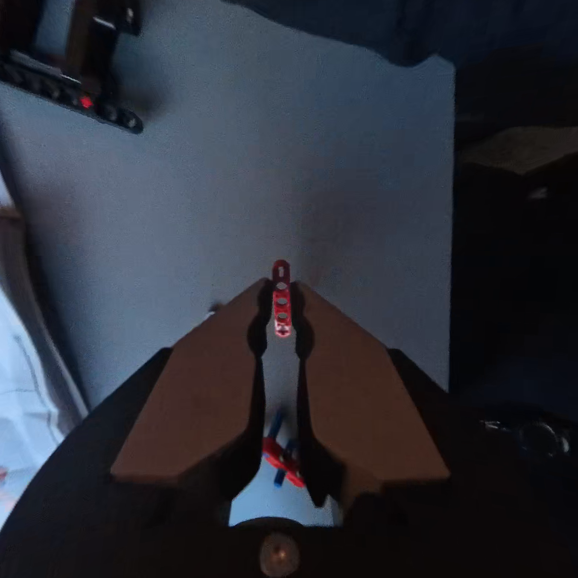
Input: Tell me how far into the scene pixel (x=576, y=355) sits, measured from the camera. Answer in metres. No need to be exact. Return JSON.
Output: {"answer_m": 0.22}
Input: Say which is nearer to the lens: pixel (x=531, y=1) or pixel (x=196, y=437). Return JSON.
Output: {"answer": "pixel (x=196, y=437)"}
Input: Check which of pixel (x=390, y=8) and pixel (x=226, y=432) is farther from the camera. Return JSON.
Output: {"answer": "pixel (x=390, y=8)"}
Input: Does pixel (x=396, y=444) lie beyond 0.1 metres of the camera? Return JSON.
Output: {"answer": false}
Input: depth from camera for pixel (x=461, y=413)
Answer in metres. No need to be exact. Return JSON.
Output: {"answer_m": 0.08}
Input: What's the as-the-crow-flies distance from pixel (x=196, y=437) to pixel (x=390, y=8)? Answer in metres. No need to be exact. Return JSON.
Output: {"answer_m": 0.16}
